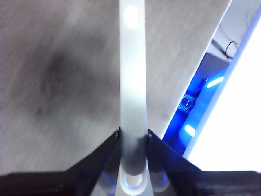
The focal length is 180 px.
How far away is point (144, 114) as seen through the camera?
119 mm

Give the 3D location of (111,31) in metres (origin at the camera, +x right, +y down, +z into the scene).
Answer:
(-0.028, -0.086, 0.237)

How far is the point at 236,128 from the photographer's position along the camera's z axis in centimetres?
23.2

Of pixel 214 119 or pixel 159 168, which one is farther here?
pixel 214 119

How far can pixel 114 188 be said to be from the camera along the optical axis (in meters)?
0.111

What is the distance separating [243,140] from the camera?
231mm

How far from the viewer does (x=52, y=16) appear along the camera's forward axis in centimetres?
23.8

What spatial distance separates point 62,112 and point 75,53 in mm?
77

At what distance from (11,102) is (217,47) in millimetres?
1027

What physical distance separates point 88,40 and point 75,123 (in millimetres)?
107

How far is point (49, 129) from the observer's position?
234mm

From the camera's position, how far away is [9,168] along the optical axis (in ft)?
0.764

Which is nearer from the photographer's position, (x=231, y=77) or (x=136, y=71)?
(x=136, y=71)

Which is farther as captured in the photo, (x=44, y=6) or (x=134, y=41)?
(x=44, y=6)

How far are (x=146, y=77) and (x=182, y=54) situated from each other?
0.053 m

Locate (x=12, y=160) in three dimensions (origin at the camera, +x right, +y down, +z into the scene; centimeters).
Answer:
(-15.2, 7.8, 23.3)

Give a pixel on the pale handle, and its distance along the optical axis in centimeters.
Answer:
[132,81], 11.8 centimeters

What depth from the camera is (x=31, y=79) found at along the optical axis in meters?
0.235
